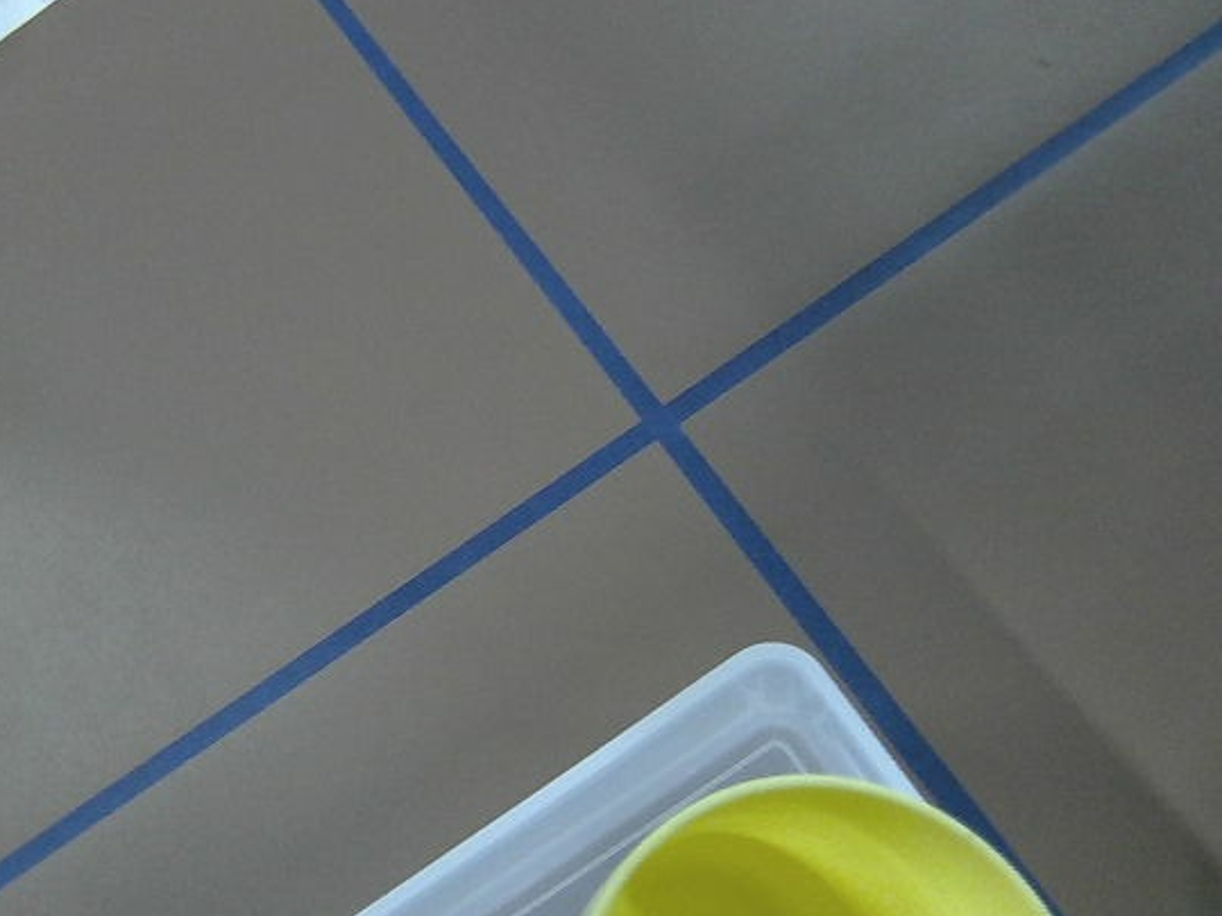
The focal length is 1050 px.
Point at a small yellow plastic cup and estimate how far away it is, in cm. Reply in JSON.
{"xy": [792, 892], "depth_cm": 21.7}
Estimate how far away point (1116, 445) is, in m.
0.354
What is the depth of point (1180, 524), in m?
0.342
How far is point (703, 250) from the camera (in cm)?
41.5
